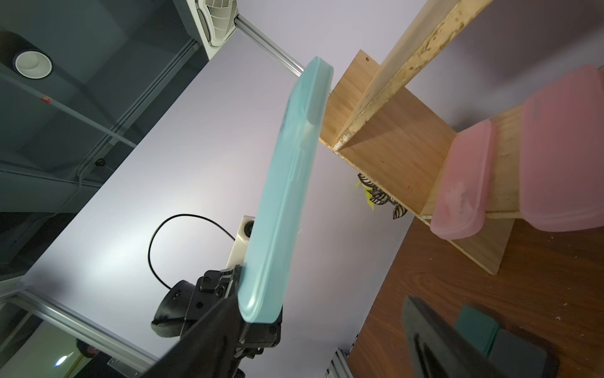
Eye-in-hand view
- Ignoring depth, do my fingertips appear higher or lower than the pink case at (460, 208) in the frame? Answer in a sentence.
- The fingertips are lower in the frame.
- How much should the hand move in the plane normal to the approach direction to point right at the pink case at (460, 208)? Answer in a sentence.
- You'd move 8.2 inches right and 2.7 inches down.
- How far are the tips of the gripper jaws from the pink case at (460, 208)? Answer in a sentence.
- Distance is 11.7 inches.
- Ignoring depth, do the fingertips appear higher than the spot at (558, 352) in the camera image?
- Yes.
